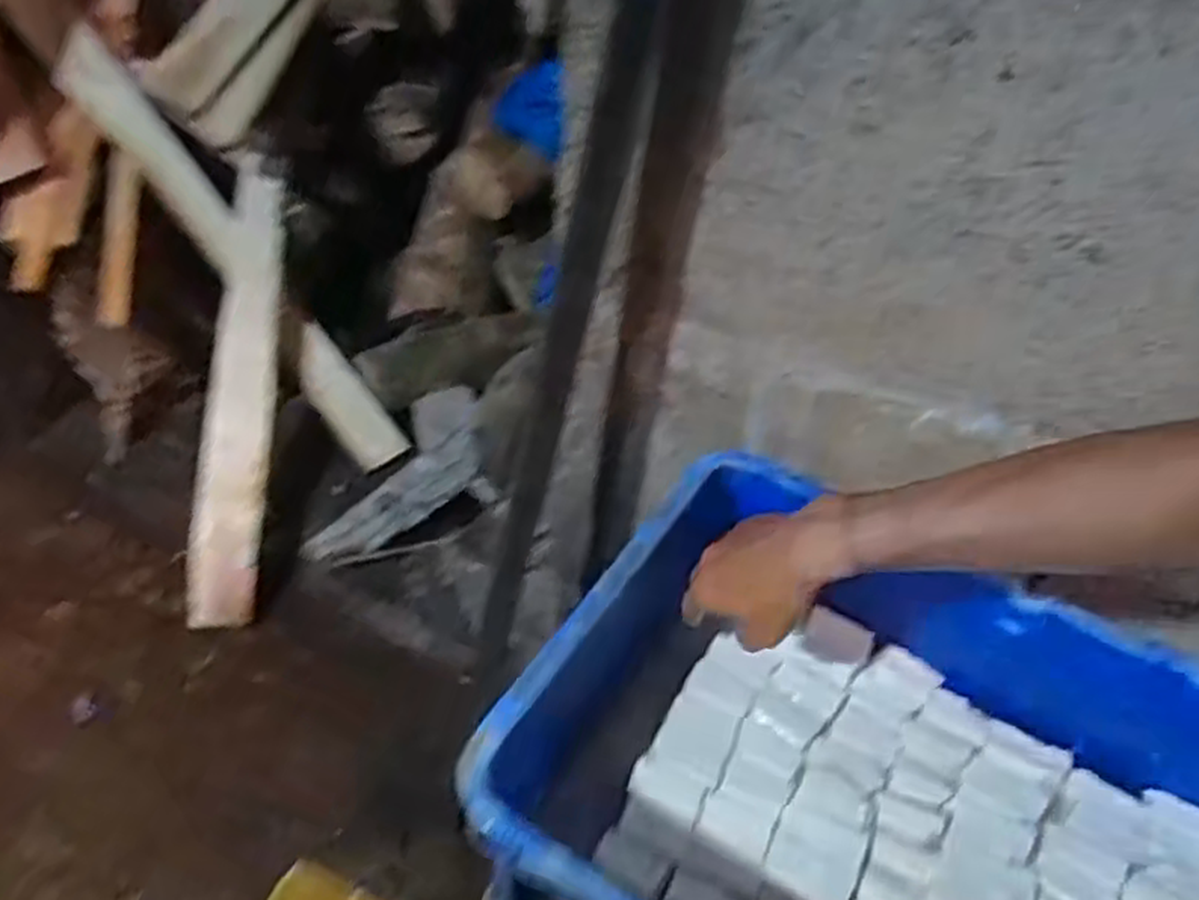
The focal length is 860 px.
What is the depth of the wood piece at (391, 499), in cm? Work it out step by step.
Edge pixels: (318, 563), (476, 437)
Real span ≈ 33.5 cm
Span in pixels = sqrt((476 - 318)^2 + (563 - 437)^2) = 202 px
Distance = focal length * real span / span in pixels = 860 * 33.5 / 202 = 142.6 cm
